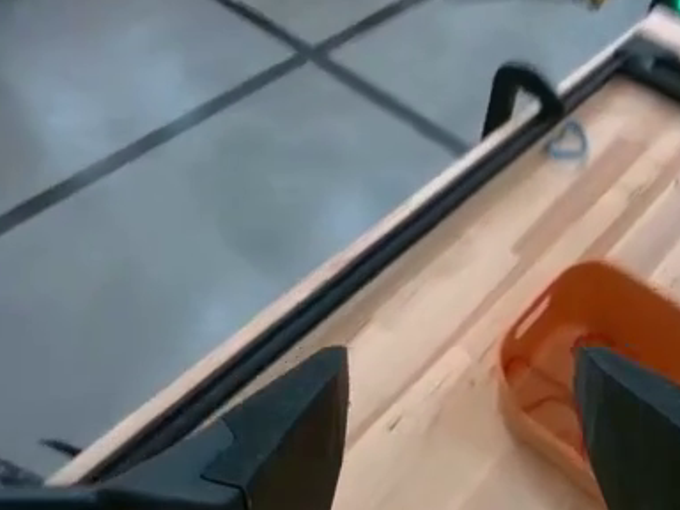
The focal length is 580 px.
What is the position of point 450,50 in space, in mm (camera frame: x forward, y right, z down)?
(2351, 460, -844)

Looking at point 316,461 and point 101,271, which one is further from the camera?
point 101,271

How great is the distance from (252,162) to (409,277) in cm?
150.7

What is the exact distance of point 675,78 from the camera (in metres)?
0.681

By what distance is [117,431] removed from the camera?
17.69 inches

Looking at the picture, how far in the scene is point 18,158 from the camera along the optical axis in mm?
2012

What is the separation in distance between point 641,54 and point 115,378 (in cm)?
131.8

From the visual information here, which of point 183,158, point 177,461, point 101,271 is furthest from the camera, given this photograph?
point 183,158

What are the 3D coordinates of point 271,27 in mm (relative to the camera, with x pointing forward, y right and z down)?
(2484, -276, -952)

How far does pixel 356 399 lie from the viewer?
0.457 meters

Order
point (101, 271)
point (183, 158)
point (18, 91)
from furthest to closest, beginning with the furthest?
point (18, 91), point (183, 158), point (101, 271)

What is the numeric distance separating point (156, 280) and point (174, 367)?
0.958 ft

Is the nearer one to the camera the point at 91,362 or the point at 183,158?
the point at 91,362

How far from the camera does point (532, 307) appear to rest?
413 millimetres

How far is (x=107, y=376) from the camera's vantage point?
4.783 ft

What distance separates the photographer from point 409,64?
2.294 meters

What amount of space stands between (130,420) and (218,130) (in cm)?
173.3

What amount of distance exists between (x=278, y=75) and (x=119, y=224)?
2.854 feet

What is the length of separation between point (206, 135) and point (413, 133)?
714 millimetres

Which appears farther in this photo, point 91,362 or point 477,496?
point 91,362

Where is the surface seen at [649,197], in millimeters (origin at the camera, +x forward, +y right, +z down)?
(573, 328, -62)

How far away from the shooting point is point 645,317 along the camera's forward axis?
0.426 meters

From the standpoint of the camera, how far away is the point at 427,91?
2.180 m
